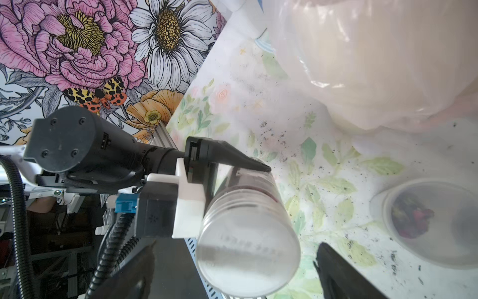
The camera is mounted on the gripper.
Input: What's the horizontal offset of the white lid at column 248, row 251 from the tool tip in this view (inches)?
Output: right 0.3 in
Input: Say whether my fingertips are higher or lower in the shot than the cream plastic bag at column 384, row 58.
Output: lower
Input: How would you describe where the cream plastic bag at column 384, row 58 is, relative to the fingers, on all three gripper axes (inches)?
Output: right 3.4 in, up 3.6 in, forward 2.0 in
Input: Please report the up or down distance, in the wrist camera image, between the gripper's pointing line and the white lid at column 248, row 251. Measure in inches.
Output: down 0.1 in
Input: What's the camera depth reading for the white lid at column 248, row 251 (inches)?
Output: 3.9 in
